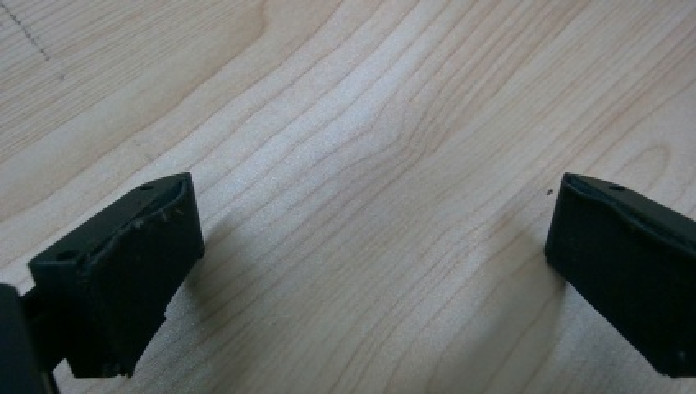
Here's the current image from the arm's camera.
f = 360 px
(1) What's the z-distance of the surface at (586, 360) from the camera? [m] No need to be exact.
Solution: about 0.09 m
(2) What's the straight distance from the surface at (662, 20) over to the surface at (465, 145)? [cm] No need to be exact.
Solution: about 9 cm
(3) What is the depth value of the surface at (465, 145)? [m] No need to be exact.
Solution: about 0.11 m
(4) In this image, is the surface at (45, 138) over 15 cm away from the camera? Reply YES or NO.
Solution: NO
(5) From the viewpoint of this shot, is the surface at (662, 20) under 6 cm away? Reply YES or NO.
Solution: NO
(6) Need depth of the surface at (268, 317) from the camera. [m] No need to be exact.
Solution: about 0.09 m
